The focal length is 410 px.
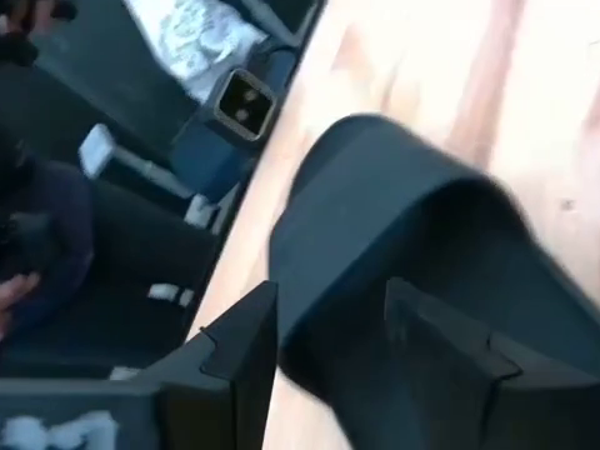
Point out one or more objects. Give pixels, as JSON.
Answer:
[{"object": "black slide", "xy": [428, 250]}]

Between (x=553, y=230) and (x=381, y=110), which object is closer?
(x=553, y=230)

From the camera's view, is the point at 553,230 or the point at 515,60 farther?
the point at 515,60

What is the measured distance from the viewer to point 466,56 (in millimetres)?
215

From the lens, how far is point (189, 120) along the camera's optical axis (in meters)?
1.472

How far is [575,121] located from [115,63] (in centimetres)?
149.4

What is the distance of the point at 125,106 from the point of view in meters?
1.396

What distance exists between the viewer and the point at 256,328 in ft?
0.247

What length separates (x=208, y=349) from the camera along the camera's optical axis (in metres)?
0.066

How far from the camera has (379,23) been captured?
29.1 centimetres

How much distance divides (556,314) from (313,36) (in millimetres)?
310

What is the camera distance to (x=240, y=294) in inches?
10.31

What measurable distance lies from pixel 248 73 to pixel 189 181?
3.003ft

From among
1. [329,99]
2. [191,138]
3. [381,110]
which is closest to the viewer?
[381,110]

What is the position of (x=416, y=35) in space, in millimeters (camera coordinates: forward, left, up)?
(254, -73, 118)

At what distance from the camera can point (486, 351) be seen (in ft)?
0.219

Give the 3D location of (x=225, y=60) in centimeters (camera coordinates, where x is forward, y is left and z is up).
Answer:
(123.2, 22.9, 50.2)

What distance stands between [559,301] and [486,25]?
0.155 m
